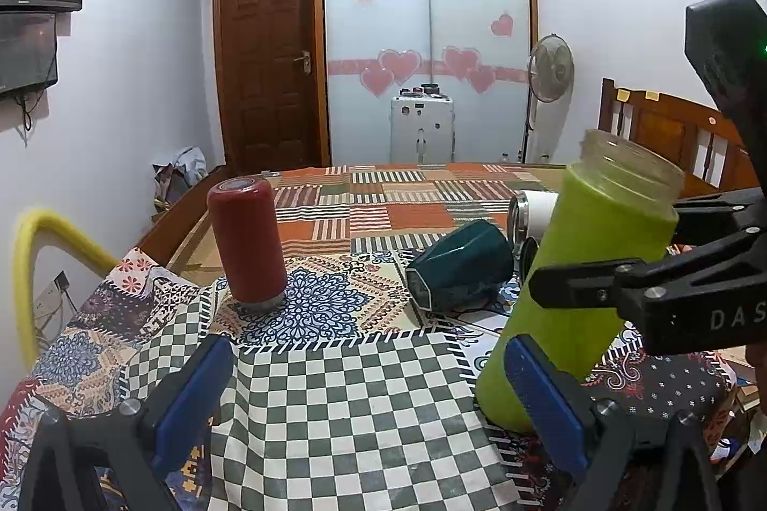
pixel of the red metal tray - not in view
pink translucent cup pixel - not in view
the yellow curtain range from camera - not found
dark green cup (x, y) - (458, 268)
